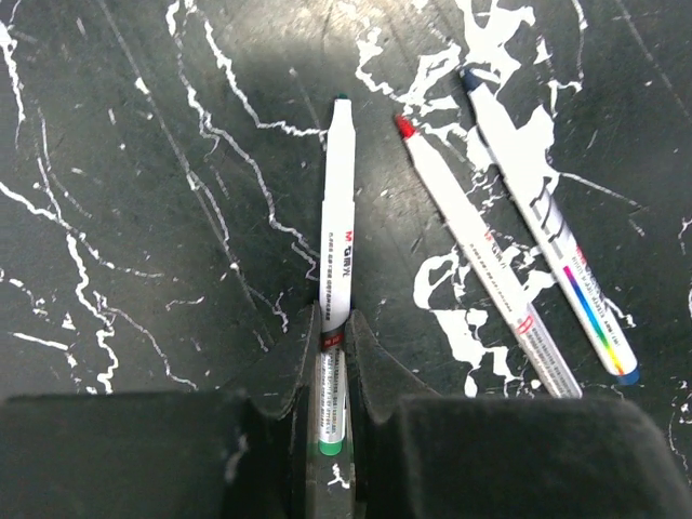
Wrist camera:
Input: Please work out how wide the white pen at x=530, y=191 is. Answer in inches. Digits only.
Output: 0.4
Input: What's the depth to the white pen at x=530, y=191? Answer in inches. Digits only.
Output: 5.1
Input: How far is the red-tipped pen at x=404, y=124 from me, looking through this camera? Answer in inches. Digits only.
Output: 4.8
